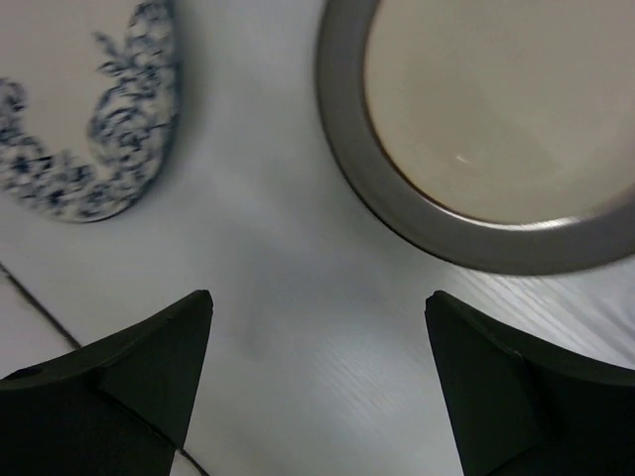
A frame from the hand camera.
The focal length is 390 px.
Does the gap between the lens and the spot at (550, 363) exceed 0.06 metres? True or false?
true
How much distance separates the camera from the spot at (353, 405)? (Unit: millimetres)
251 millimetres
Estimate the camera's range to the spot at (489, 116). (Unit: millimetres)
217 millimetres
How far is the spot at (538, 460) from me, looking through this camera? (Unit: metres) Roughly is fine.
0.07 metres
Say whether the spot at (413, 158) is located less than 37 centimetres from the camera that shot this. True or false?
true
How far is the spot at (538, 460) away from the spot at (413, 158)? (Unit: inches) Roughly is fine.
7 inches
